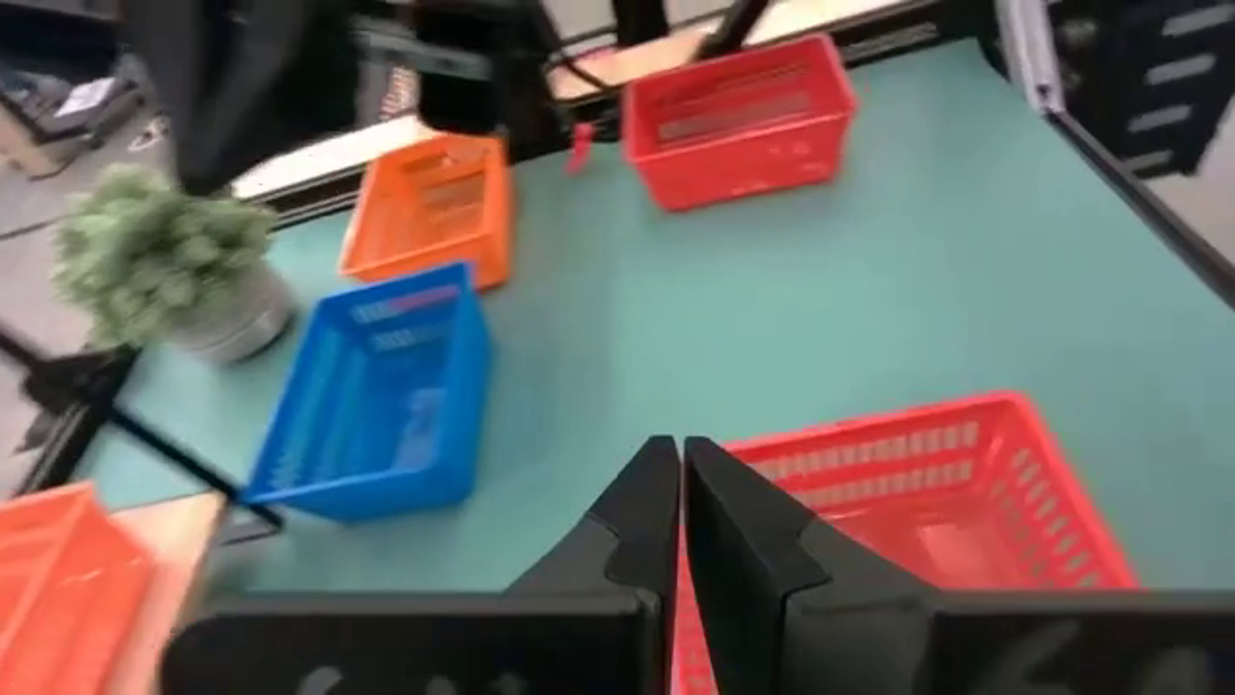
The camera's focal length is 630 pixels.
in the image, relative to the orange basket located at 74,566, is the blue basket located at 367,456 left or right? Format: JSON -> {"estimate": "right"}
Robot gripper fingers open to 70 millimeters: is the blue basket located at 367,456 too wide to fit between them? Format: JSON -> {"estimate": true}
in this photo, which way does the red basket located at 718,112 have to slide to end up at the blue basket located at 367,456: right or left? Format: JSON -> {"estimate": "left"}
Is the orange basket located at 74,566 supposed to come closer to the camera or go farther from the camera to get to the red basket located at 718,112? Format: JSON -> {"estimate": "farther"}
